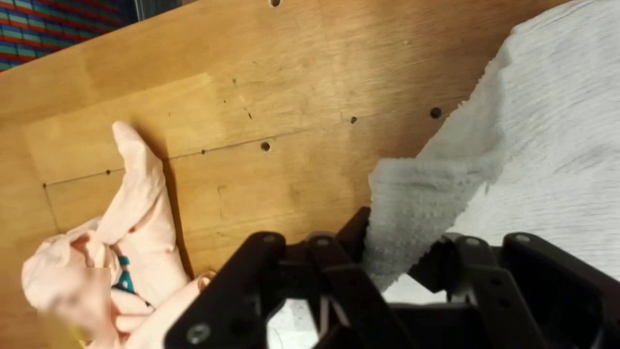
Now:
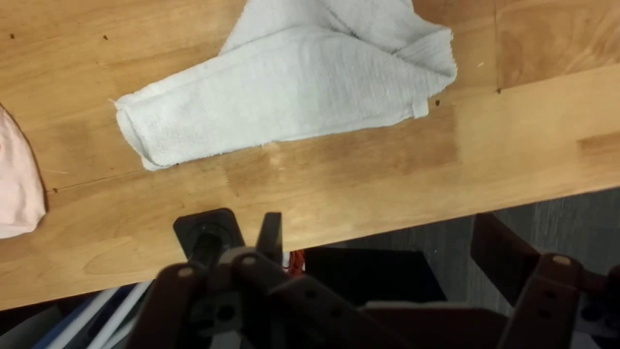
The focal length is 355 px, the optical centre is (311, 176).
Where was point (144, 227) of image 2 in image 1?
out of view
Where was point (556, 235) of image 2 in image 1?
out of view
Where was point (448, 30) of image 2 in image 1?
out of view
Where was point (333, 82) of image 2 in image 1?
out of view
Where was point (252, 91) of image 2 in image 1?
out of view
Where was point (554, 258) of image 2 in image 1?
on the gripper
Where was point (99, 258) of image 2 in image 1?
out of view
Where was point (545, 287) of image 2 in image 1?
on the gripper
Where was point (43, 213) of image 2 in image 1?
out of view
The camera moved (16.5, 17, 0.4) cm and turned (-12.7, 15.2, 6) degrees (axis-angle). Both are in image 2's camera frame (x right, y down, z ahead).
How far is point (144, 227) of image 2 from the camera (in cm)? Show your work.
In image 1: out of view, so can't triangulate
Estimated depth ≈ 43.8 cm
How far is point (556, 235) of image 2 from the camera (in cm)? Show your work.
In image 1: out of view, so can't triangulate
Estimated depth ≈ 121.0 cm
